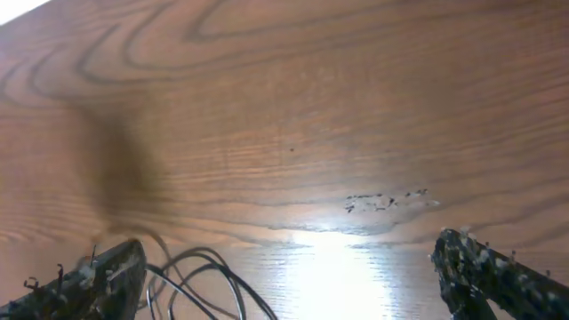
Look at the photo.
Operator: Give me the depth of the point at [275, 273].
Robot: Close to 320 mm.
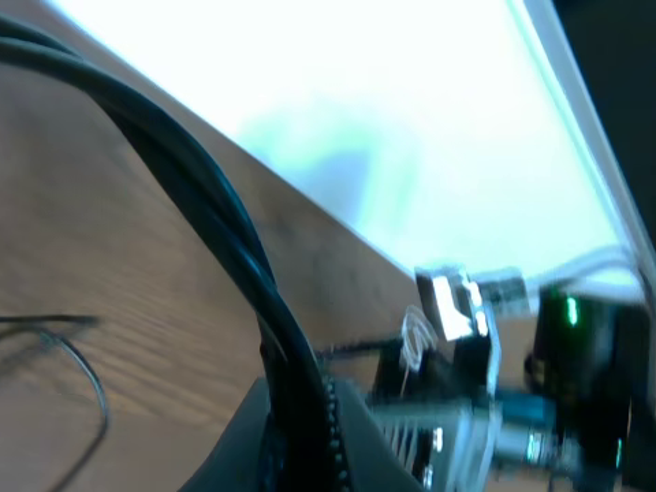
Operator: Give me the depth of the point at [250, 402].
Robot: Close to 79 mm.
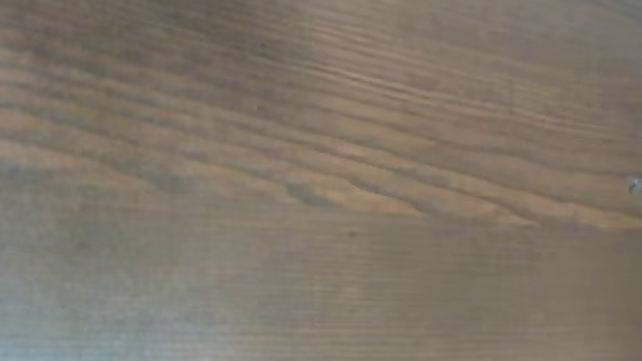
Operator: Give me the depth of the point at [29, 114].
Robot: Close to 315 mm.
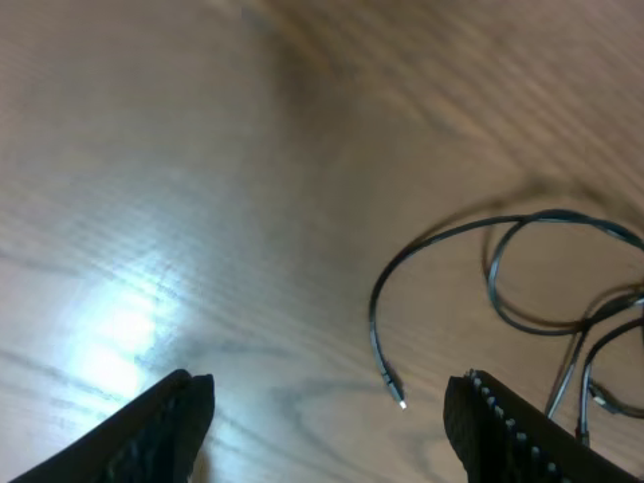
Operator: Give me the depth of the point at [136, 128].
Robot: Close to 258 mm.
